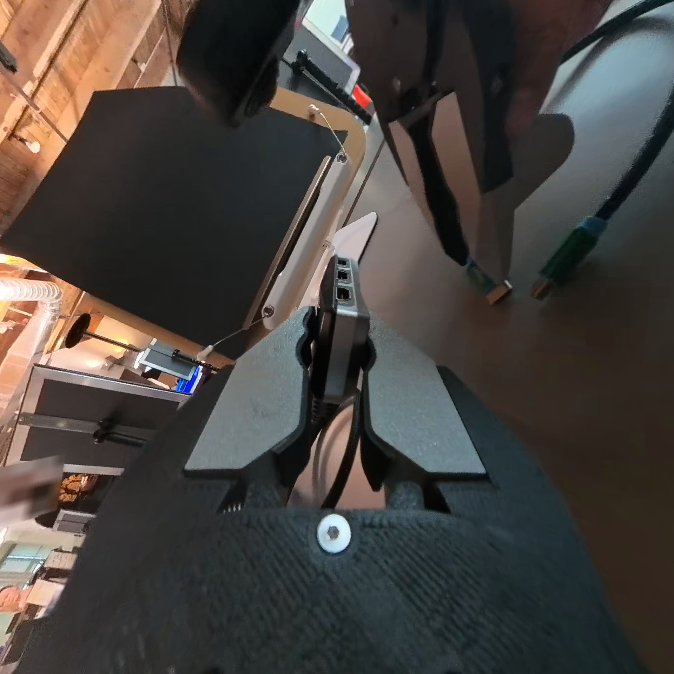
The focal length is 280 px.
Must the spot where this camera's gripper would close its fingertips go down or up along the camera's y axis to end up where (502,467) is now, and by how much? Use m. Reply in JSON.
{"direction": "down", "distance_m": 0.045}

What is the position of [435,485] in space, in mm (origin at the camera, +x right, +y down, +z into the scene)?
(21, 32, 62)

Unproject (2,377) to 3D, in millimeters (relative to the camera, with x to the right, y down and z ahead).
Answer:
(-4727, 573, 3994)

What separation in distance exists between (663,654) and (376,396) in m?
0.112

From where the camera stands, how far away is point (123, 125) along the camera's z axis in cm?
39.2

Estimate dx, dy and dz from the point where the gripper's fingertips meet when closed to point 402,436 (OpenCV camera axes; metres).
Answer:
(0.017, 0.041, -0.081)

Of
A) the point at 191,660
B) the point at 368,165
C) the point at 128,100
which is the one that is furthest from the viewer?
the point at 368,165

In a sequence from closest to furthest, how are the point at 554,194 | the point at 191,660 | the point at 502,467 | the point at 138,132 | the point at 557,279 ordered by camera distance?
1. the point at 191,660
2. the point at 502,467
3. the point at 557,279
4. the point at 554,194
5. the point at 138,132

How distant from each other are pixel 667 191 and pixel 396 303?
174 millimetres

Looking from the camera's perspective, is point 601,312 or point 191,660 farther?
point 601,312

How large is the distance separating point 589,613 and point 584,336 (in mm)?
123

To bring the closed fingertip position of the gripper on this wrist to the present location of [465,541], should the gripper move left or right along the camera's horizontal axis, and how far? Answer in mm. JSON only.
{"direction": "right", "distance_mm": 23}

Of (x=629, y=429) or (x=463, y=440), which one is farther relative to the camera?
(x=629, y=429)

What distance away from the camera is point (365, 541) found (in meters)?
0.049

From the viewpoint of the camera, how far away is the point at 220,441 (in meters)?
0.070

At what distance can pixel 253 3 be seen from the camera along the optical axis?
0.304 ft

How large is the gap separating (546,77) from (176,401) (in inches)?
31.85

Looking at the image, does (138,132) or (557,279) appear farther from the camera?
(138,132)

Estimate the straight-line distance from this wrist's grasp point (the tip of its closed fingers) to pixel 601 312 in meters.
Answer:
0.124

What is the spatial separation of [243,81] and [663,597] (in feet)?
0.715

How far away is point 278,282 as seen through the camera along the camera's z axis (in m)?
0.296

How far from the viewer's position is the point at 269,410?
0.255ft

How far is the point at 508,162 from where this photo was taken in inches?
4.63

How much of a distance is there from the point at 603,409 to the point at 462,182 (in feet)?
0.376

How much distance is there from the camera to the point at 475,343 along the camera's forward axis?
7.06 inches

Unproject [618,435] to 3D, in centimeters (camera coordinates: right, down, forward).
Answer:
(10.8, 3.8, 10.9)

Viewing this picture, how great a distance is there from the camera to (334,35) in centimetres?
467.0
